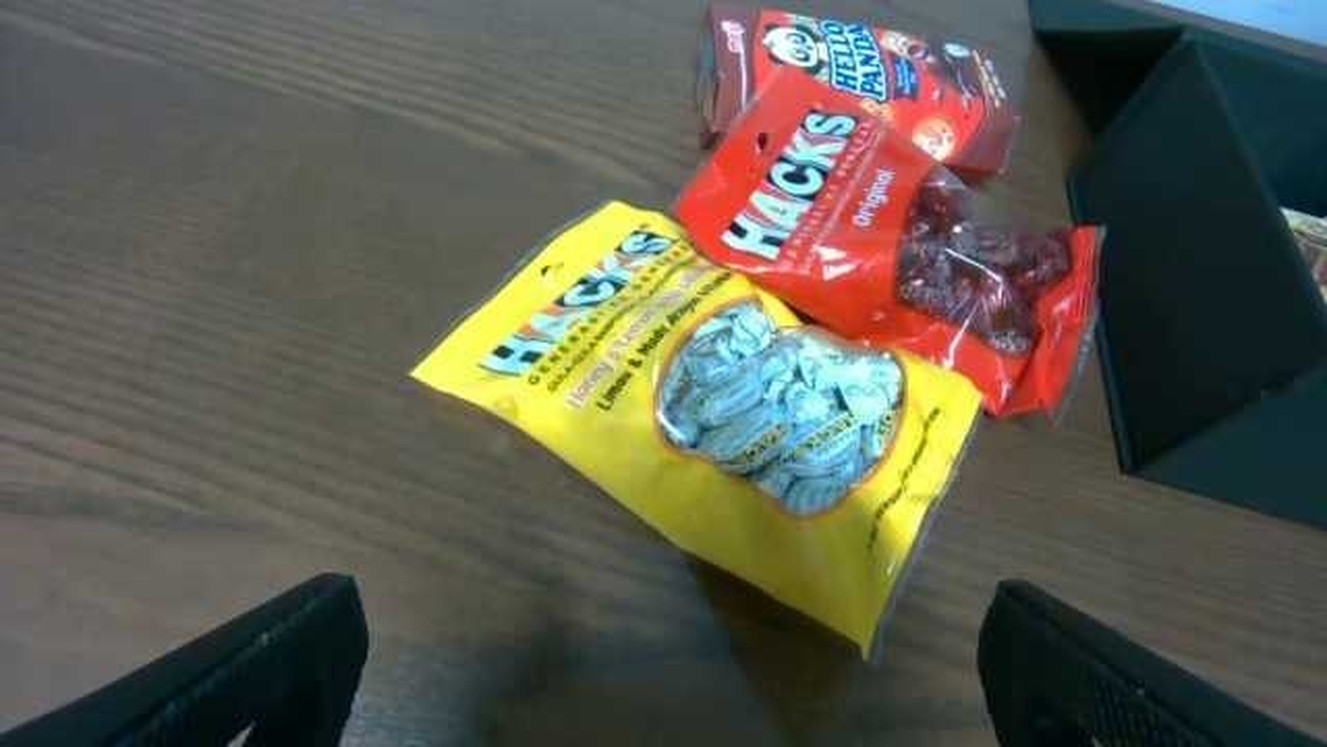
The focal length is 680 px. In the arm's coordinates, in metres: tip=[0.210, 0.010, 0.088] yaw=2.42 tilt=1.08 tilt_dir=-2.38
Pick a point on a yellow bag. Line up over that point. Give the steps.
Yellow bag: at (772, 436)
Where the gripper would land: (600, 721)
Error right in the image ≈ 0.039 m
Error up in the image ≈ 0.068 m
Image right, in the arm's axes = (cos(yaw), sin(yaw)) = (cos(2.42), sin(2.42)) = (-0.751, 0.661)
Image up, in the arm's axes = (-sin(yaw), cos(yaw)) = (-0.661, -0.751)
Move = error right × image right + error up × image up = 0.039 × (-0.751, 0.661) + 0.068 × (-0.661, -0.751) = (-0.074, -0.025) m
Goal = tip + move = (0.210, 0.010) + (-0.074, -0.025) = (0.136, -0.015) m
Distance to move = √((-0.074)² + (-0.025)²) = 0.078 m
Lined up before moving (within 0.02 m)? 0.078 ≥ 0.02, so no
